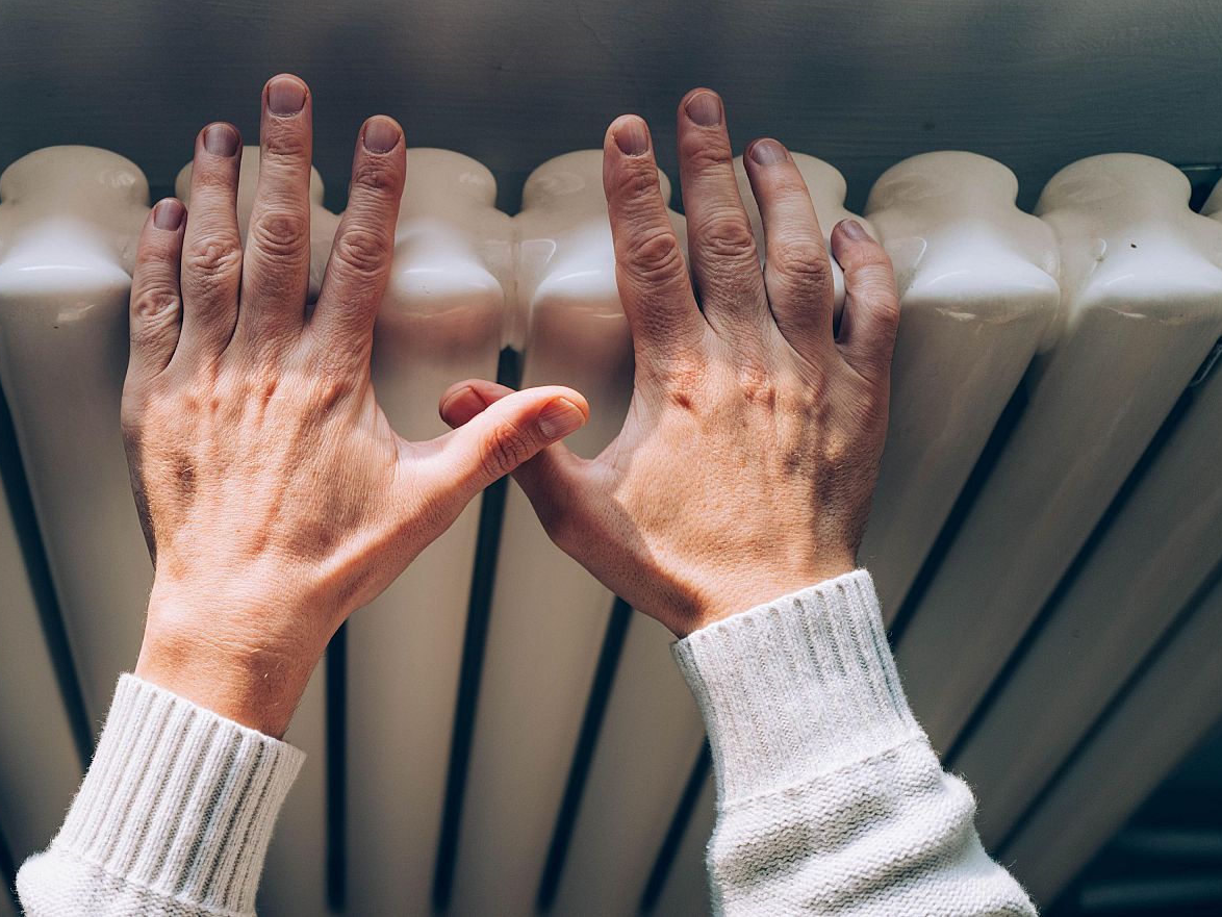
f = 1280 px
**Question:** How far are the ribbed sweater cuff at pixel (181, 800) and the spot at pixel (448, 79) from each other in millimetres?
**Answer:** around 318 mm

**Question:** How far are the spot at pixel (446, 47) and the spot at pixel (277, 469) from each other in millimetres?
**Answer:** around 208 mm

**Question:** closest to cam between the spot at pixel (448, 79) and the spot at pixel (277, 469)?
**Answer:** the spot at pixel (277, 469)

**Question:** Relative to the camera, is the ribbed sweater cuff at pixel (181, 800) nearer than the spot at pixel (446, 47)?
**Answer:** yep

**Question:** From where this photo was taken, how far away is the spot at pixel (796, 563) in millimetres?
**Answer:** around 469 mm

